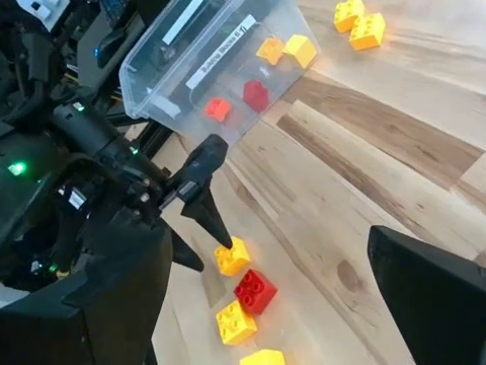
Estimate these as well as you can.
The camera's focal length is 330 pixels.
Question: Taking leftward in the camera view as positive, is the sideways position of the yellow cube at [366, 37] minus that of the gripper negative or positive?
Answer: negative

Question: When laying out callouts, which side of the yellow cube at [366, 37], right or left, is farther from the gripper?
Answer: right

